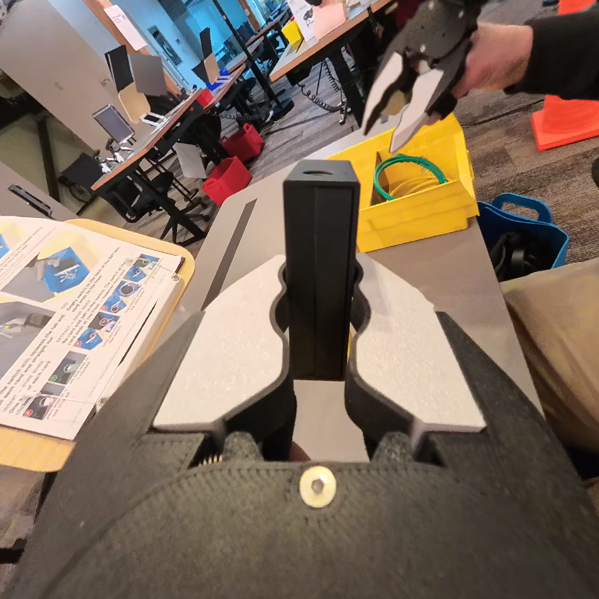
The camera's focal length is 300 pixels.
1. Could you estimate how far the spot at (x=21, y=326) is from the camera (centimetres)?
42.4 centimetres.
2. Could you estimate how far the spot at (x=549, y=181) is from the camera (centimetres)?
116.0 centimetres.
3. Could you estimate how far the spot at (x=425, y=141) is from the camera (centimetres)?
51.5 centimetres.
